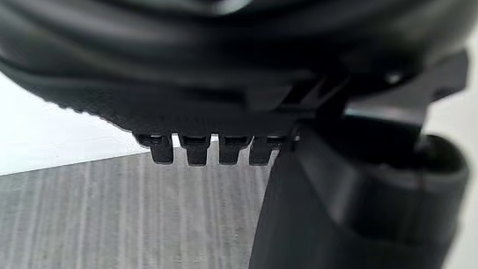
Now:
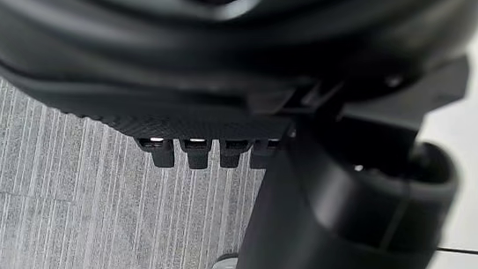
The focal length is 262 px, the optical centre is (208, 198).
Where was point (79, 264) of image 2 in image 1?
out of view
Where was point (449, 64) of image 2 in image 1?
on the gripper
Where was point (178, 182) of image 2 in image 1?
[217, 263]
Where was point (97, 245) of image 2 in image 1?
out of view
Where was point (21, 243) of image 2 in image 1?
out of view
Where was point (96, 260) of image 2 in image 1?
out of view
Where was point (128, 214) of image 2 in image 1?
out of view
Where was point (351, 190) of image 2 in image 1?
on the gripper
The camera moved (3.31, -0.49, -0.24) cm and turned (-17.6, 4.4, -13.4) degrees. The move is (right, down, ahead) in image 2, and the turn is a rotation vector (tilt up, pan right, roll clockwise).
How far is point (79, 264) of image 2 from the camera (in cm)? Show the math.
Same point in image 1: out of view, so can't triangulate
Depth by eye ≈ 61.7 cm
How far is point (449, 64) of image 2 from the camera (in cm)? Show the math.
Same point in image 1: it moves with the camera, so can't triangulate
Depth by eye ≈ 5.2 cm
